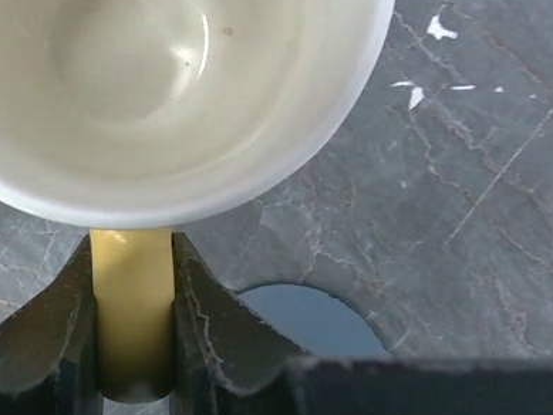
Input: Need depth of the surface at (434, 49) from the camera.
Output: 0.232 m
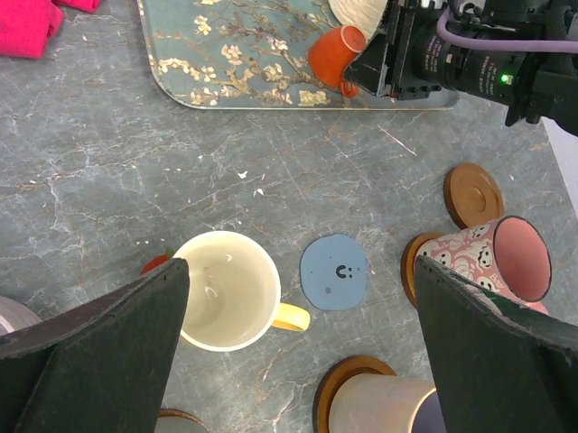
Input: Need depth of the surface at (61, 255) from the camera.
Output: 0.323 m
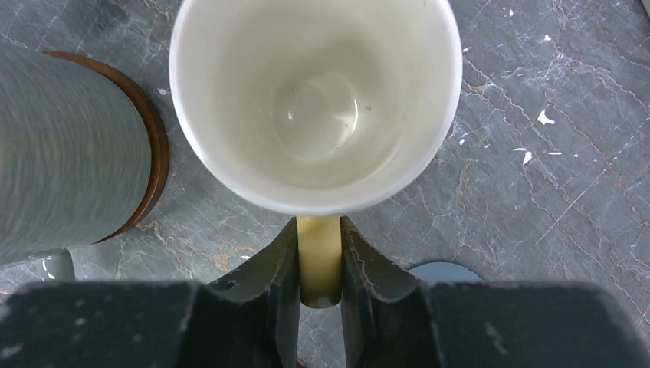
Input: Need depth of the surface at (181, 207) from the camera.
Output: 0.201 m
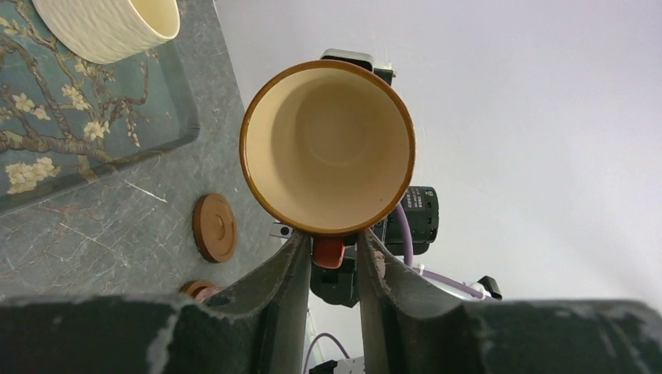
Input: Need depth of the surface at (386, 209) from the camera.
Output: 0.125 m
